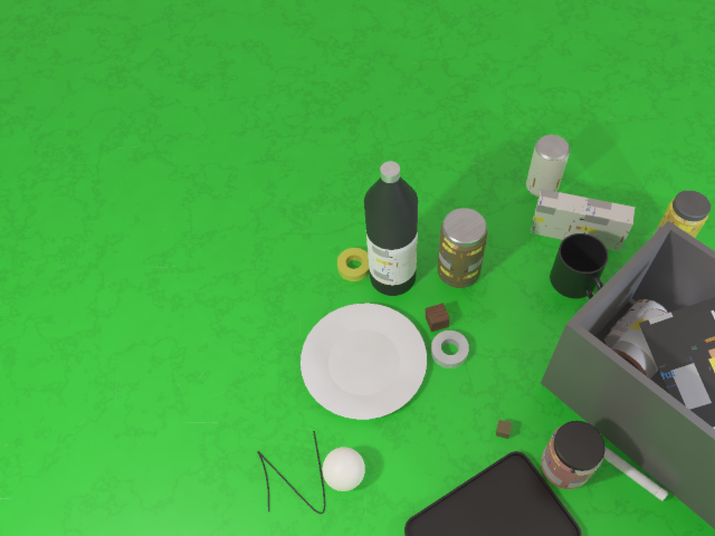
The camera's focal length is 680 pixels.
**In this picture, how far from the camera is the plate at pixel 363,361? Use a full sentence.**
Along the camera's viewing axis, the plate at pixel 363,361 is 1.20 metres out.

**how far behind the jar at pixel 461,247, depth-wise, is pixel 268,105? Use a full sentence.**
Pixel 268,105 sits deeper in the scene than the jar at pixel 461,247, by 0.40 metres.

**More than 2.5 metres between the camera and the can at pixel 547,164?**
no

